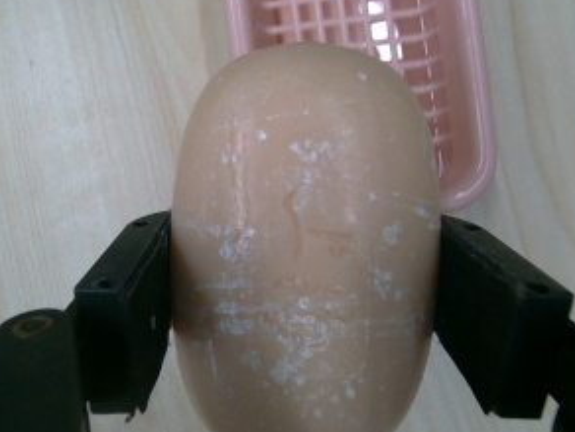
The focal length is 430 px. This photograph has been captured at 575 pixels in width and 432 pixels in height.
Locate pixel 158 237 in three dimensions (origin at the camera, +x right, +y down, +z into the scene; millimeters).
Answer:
(-24, 4, 80)

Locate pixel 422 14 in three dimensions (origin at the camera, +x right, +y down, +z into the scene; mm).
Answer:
(49, -74, 160)

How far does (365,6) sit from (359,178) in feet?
0.38

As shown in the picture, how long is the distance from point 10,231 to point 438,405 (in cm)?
19.1

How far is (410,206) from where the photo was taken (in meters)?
0.07

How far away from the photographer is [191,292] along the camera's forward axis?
0.08 m

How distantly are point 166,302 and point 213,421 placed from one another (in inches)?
0.94

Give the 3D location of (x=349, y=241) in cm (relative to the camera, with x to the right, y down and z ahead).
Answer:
(1.0, 0.4, 7.1)

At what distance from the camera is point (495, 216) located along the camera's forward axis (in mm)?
185

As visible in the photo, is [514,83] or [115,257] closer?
[115,257]

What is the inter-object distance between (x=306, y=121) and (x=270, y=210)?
0.63 inches

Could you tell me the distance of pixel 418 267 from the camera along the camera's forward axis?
7.7cm

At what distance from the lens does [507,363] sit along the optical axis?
69 millimetres

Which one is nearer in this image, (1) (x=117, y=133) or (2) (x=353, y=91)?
(2) (x=353, y=91)

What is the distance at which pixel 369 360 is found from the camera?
2.89 inches

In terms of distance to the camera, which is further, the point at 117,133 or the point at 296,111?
the point at 117,133

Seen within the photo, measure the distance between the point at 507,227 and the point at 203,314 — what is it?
0.15 metres

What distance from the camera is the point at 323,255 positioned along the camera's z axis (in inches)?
2.78

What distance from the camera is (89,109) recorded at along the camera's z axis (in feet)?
0.56

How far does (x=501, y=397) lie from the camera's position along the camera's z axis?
2.81 inches
